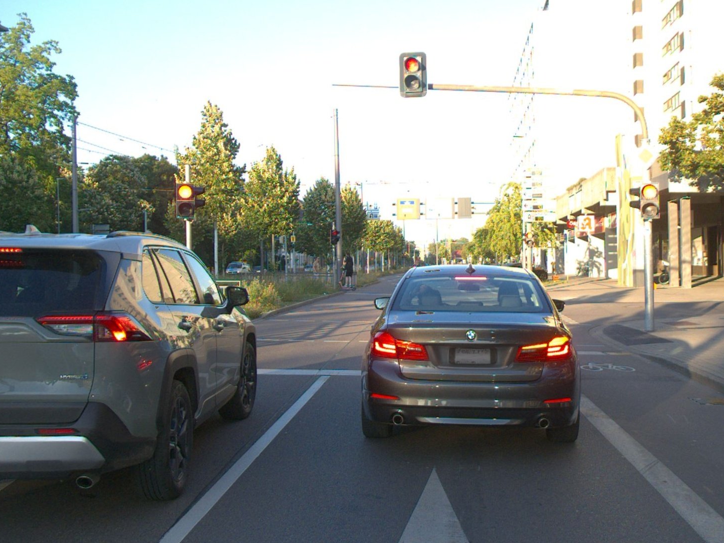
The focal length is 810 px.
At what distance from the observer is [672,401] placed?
29.1 ft

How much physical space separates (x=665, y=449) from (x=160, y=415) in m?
4.10

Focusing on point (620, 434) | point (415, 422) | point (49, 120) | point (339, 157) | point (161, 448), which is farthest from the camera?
point (49, 120)

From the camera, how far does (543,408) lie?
6007 mm

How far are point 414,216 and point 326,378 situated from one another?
66474 mm

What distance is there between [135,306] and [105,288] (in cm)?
23

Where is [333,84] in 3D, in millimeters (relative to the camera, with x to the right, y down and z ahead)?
(-660, -4097, 18578)

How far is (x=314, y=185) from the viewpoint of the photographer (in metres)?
53.9

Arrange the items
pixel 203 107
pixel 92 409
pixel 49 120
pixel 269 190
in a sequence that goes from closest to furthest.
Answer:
pixel 92 409, pixel 203 107, pixel 269 190, pixel 49 120

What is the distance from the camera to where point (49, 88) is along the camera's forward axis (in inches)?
2802

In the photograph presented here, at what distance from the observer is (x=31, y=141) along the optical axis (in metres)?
75.7

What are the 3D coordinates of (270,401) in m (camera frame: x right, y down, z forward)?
(-1.01, 1.37, 8.99)

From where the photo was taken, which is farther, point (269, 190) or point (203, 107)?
point (269, 190)

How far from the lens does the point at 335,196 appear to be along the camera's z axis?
54020 millimetres

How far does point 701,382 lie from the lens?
404 inches

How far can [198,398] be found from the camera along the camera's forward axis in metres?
5.69

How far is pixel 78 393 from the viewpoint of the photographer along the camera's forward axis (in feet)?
14.3

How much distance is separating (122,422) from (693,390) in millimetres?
7444

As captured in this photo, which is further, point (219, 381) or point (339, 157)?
point (339, 157)

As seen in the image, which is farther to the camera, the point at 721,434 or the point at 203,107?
the point at 203,107

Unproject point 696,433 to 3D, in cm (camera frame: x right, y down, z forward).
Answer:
(303, 140, 716)

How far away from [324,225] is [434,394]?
48.2 metres

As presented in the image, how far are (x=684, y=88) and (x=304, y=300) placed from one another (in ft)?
164
